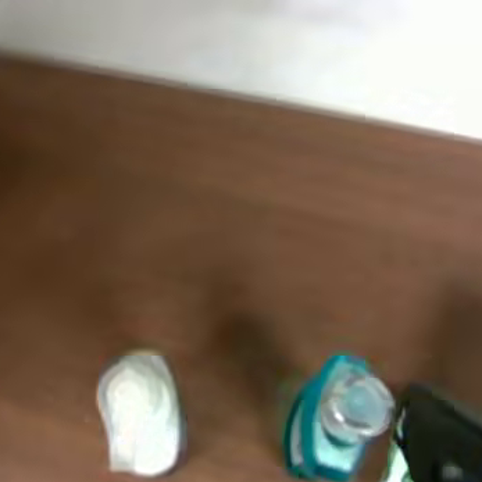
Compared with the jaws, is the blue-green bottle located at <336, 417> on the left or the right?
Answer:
right
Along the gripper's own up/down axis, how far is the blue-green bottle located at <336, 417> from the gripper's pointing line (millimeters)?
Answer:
106 mm down
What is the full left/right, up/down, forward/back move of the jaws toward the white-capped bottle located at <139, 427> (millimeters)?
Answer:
29 mm left, then 135 mm down, then 120 mm forward
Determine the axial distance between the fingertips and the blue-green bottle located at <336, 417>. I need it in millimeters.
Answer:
99 mm
